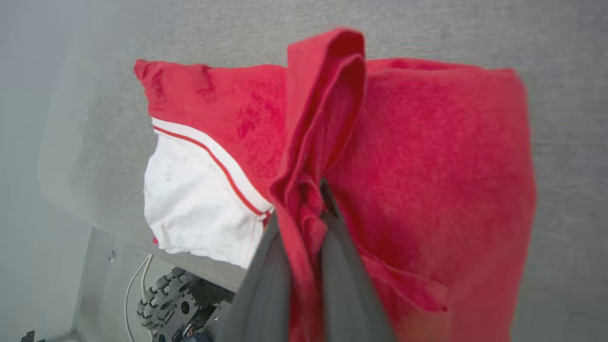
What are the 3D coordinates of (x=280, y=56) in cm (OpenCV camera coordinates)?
(-1.8, -9.1, 19.1)

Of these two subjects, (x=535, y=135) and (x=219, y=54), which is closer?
(x=535, y=135)

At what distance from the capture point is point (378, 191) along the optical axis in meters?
0.13

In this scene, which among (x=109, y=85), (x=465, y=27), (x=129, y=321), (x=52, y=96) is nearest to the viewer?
(x=465, y=27)

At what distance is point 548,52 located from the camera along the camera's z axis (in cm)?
11.9

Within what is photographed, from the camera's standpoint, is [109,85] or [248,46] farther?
[109,85]

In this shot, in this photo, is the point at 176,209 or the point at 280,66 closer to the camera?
the point at 280,66

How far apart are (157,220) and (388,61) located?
9.11 inches

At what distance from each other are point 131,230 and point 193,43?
229 millimetres

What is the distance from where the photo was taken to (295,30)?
18.9 cm

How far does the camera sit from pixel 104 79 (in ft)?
1.08

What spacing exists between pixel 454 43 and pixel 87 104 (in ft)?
1.55

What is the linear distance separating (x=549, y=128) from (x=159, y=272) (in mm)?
958

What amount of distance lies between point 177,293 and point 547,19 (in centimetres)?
64.5

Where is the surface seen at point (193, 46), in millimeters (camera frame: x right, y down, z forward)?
(-116, -129, 245)

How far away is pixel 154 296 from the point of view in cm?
47.0

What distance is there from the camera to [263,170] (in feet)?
0.54

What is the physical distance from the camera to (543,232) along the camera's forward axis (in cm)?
11.5

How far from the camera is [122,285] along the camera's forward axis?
2.798 feet

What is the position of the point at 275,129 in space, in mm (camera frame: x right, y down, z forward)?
(-19, -27, 166)

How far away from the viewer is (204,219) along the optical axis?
0.622ft

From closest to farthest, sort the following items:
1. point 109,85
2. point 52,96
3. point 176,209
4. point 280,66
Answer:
1. point 280,66
2. point 176,209
3. point 109,85
4. point 52,96
